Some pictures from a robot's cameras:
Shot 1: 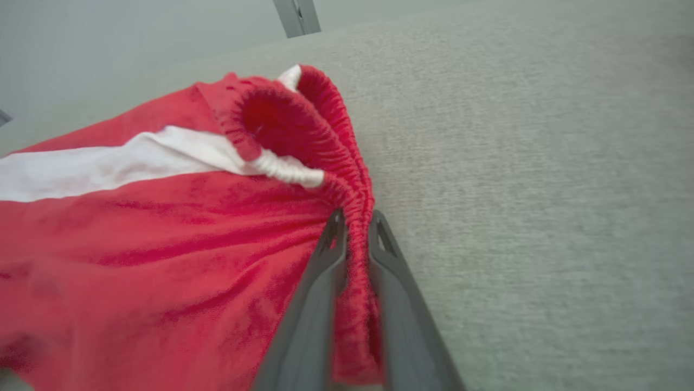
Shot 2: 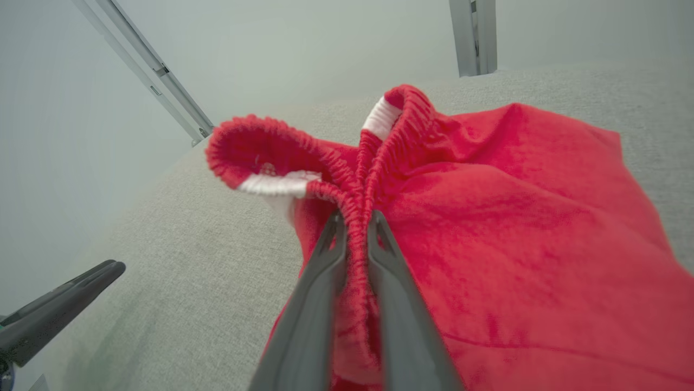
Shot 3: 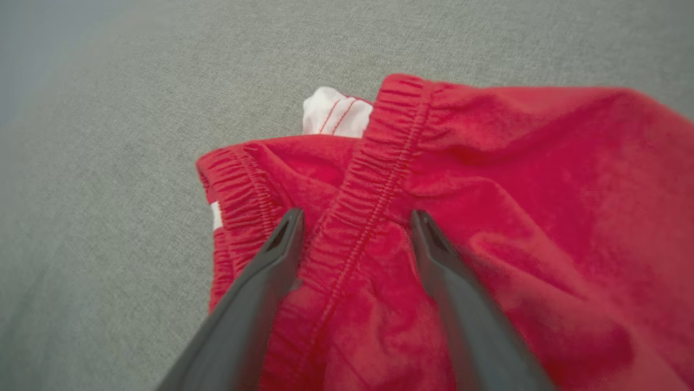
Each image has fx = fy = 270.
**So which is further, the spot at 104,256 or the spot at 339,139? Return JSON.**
{"value": "spot at 104,256"}

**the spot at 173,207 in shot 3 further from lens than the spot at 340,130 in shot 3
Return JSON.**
{"value": true}

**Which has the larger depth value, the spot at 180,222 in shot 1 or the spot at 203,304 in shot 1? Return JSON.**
{"value": "spot at 180,222 in shot 1"}

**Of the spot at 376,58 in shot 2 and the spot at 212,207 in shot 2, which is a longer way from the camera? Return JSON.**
{"value": "spot at 376,58 in shot 2"}

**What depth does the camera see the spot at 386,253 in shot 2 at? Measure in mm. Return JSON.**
{"value_mm": 83}

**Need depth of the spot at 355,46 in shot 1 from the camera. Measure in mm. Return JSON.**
{"value_mm": 223}

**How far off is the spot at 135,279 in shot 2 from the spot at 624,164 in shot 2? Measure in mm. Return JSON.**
{"value_mm": 423}

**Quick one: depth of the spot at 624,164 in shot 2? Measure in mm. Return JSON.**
{"value_mm": 151}

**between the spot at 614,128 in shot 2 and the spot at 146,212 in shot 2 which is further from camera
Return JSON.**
{"value": "spot at 146,212 in shot 2"}

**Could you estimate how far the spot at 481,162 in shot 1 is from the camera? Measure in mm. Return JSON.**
{"value_mm": 121}

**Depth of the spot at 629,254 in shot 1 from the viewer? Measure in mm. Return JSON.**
{"value_mm": 88}

